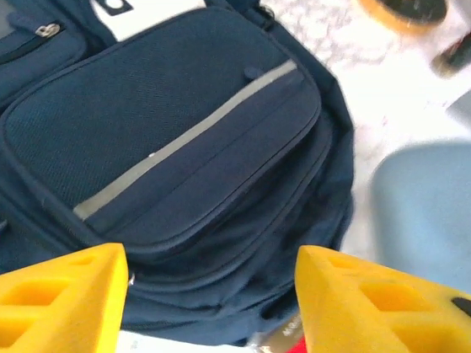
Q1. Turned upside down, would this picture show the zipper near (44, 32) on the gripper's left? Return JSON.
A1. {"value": "no"}

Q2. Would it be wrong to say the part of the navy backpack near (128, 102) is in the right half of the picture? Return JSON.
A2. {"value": "yes"}

